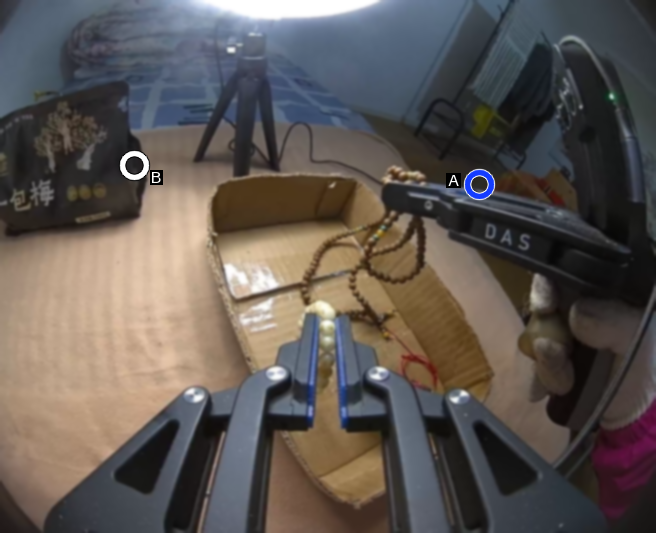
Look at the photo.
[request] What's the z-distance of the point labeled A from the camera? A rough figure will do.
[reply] Close to 1.63 metres.
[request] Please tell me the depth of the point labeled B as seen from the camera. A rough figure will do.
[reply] 0.20 metres.
